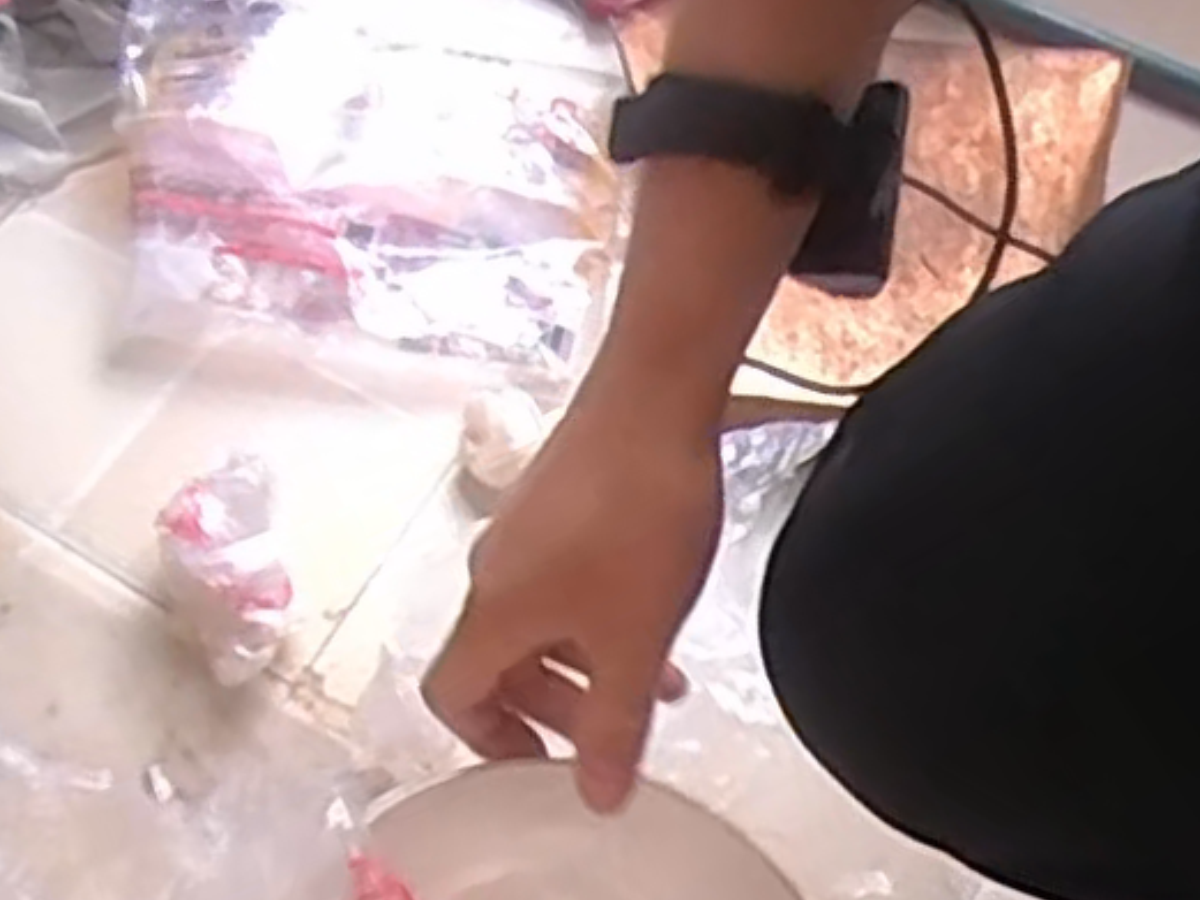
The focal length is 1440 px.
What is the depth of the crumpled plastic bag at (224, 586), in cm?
67.5
